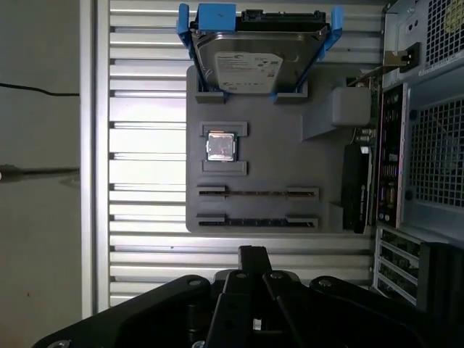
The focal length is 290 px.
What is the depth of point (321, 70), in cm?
35.3
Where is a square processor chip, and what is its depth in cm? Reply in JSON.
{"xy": [220, 146], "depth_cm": 34.1}
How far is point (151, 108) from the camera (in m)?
0.358
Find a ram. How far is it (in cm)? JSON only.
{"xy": [257, 220], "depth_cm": 35.5}
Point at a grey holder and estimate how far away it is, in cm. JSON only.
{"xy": [318, 167], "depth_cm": 35.3}
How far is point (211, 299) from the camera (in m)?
0.108
